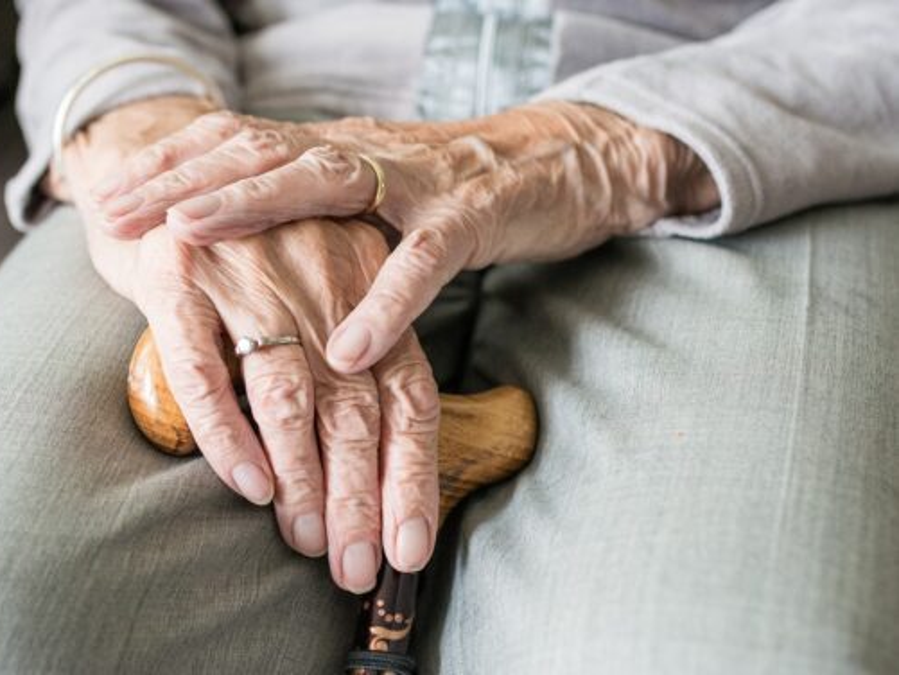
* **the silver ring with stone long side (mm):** 19
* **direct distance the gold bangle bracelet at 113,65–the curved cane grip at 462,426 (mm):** 193
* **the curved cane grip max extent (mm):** 124
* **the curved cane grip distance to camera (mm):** 470
